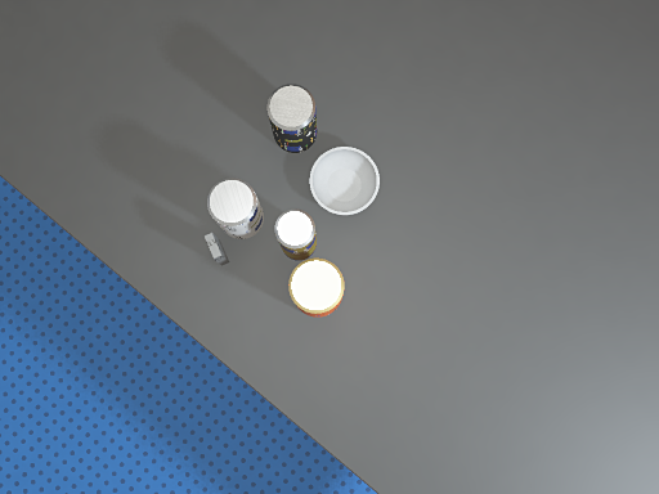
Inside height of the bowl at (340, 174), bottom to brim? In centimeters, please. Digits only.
2.8
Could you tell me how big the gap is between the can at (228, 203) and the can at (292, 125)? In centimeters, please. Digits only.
8.7
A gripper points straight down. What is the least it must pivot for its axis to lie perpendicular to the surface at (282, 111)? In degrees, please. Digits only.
0
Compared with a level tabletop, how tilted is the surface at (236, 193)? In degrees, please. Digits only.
0
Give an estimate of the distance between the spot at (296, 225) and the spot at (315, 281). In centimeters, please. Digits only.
7.8
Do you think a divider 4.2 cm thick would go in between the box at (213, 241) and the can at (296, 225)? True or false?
true
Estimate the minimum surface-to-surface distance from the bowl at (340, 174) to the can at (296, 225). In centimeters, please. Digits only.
3.3
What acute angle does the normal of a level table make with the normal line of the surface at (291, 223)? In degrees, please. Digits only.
0
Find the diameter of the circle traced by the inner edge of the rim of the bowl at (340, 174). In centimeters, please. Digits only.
9.3
